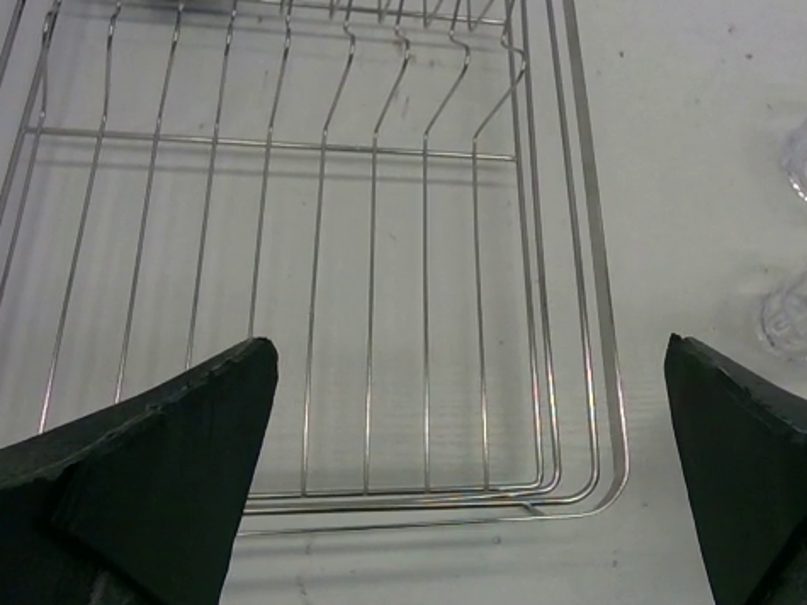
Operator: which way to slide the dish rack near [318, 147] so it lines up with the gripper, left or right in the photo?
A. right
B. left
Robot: A
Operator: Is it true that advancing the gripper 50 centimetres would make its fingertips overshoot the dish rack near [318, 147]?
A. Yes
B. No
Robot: A
